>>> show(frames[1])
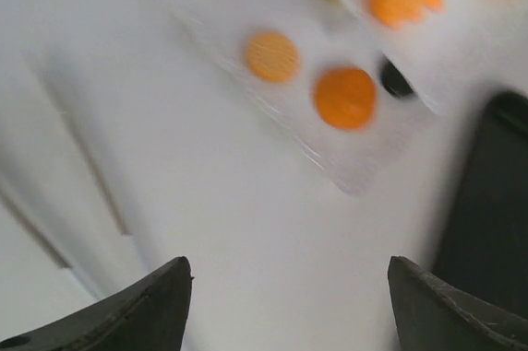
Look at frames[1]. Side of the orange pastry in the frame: right.
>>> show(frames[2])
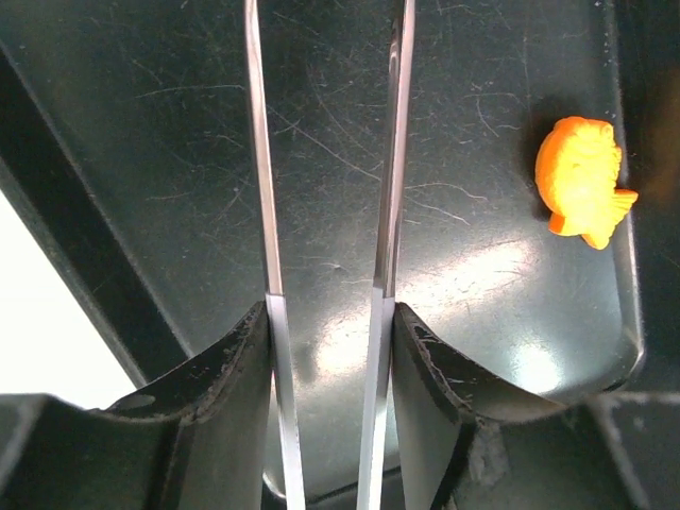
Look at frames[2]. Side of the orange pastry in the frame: right.
